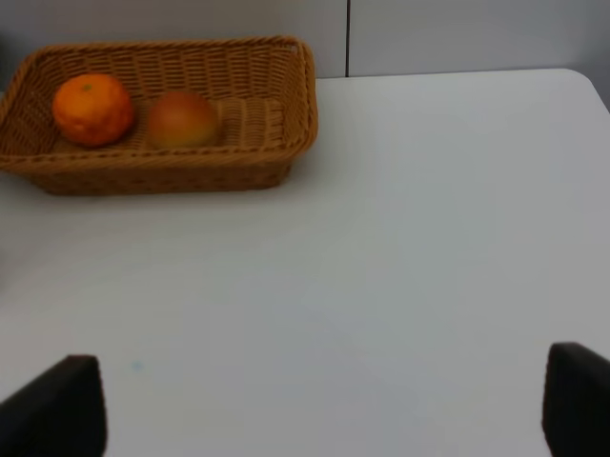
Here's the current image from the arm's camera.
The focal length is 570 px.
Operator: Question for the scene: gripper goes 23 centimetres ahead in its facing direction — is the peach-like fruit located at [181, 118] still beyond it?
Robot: yes
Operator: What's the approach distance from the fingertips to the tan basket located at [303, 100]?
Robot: 42.7 centimetres
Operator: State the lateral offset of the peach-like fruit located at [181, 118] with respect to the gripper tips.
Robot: left: 11.1 centimetres
